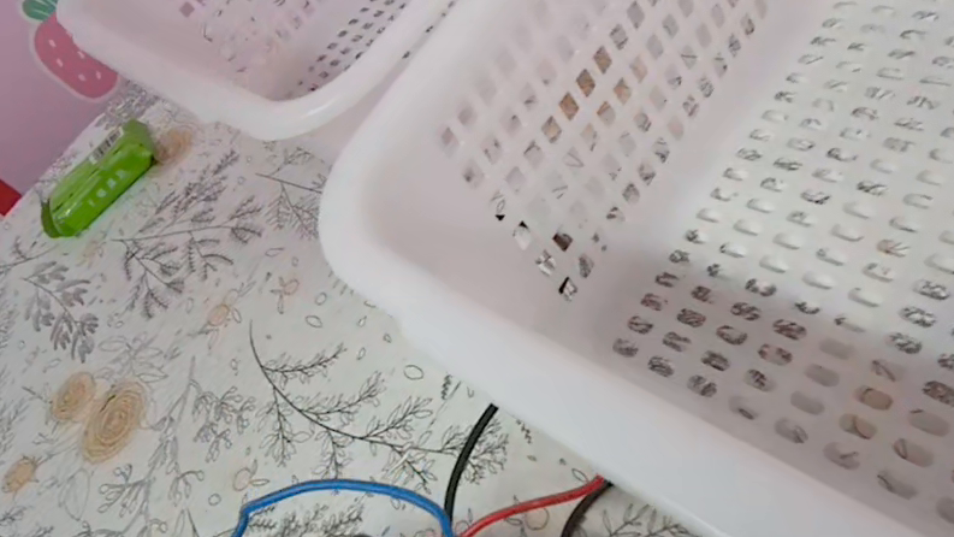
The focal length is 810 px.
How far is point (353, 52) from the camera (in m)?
0.461
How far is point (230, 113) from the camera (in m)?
0.276
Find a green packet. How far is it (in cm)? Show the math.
Pixel: (123, 160)
Edge pixels: (46, 229), (150, 132)
Span in the image = sqrt((150 - 46)^2 + (229 - 132)^2) = 142 px
Physical span: about 8.1 cm
Distance from the camera = focal length * physical span / span in the image = 810 * 8.1 / 142 = 46.2 cm
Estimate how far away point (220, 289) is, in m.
0.403
